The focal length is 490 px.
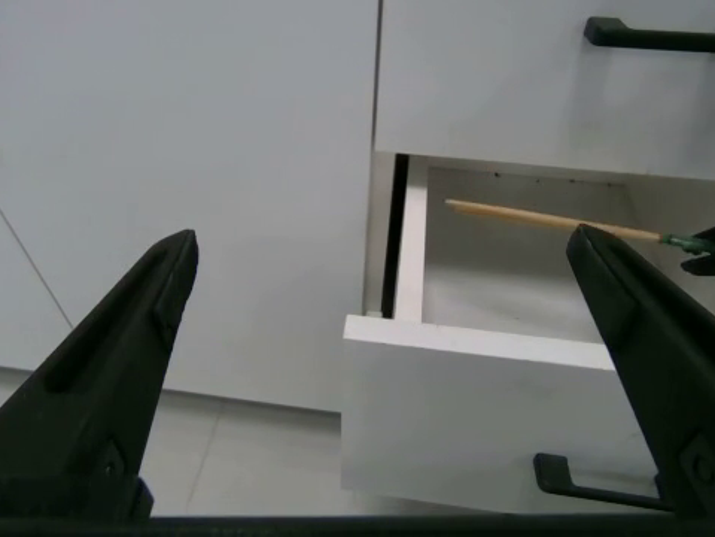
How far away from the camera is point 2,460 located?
0.067 metres

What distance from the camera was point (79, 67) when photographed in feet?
1.271

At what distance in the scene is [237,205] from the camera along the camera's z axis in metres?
0.463

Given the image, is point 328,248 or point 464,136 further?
point 328,248

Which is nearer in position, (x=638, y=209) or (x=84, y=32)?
(x=84, y=32)

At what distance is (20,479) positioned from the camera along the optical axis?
0.210 ft

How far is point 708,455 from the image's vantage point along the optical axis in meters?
0.081

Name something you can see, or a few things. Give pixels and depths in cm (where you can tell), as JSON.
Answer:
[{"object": "drawer", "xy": [474, 342], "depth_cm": 27.9}, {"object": "chopsticks", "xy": [548, 221]}]

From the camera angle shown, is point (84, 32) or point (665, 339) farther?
point (84, 32)

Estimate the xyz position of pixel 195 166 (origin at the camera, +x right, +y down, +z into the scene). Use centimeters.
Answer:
(-14.5, -9.1, 43.8)

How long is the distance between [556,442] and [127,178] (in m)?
0.423

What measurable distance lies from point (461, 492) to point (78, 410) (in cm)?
38.7

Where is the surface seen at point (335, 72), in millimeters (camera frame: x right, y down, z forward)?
(-16, -146, 368)

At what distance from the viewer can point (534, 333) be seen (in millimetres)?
500

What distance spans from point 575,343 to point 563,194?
43.7 centimetres

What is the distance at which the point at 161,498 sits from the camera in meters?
0.667

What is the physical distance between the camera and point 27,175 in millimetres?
468

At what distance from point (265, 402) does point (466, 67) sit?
1.671 feet
